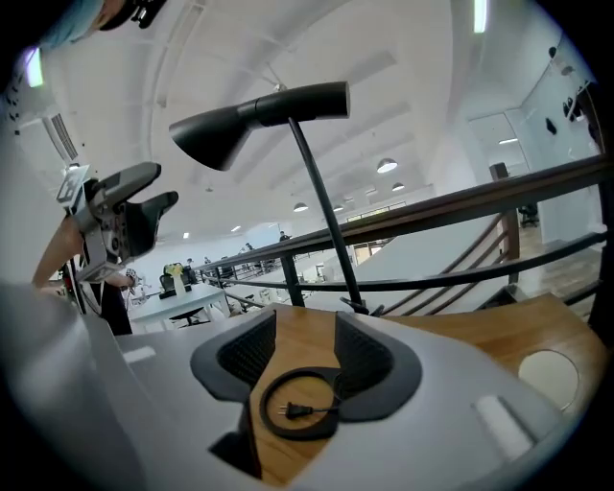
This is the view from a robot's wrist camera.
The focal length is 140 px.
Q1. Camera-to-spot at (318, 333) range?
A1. 39.7 cm

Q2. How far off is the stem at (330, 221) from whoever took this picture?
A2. 15.5 cm

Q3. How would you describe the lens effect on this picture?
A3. Wide fisheye distortion with dark corners

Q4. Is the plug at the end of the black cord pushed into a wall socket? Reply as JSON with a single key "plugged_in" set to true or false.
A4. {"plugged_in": false}

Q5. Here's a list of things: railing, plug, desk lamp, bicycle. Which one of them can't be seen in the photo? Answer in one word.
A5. Bicycle

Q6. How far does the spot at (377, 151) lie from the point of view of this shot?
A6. 398.8 cm

